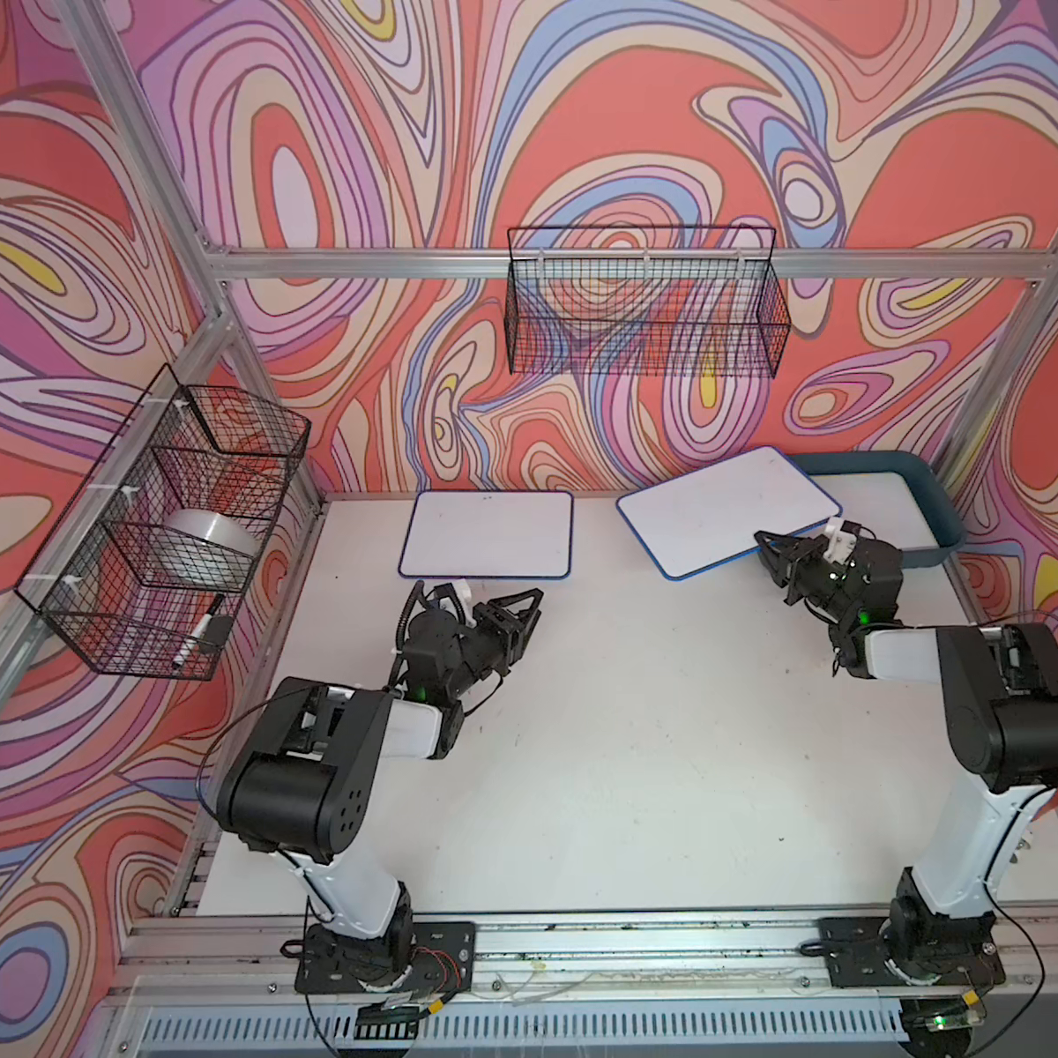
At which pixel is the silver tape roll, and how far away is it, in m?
(215, 548), 0.707 m
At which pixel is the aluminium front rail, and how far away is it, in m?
(165, 963), 0.759 m
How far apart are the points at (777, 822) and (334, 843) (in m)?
0.594
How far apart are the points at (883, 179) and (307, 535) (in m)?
1.097
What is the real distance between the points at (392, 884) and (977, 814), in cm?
55.9
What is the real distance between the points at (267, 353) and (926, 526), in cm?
114.3
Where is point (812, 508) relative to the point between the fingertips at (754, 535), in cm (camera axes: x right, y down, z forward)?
10.9, -4.6, 6.7
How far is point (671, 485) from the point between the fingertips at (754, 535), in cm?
17.9
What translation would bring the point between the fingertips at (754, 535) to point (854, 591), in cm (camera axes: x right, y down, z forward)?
8.6, 7.4, -15.6
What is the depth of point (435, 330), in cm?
101.4
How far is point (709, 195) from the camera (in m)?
0.874
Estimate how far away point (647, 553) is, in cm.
96.9
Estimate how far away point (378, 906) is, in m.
0.629
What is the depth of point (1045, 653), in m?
0.555
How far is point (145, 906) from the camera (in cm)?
79.8
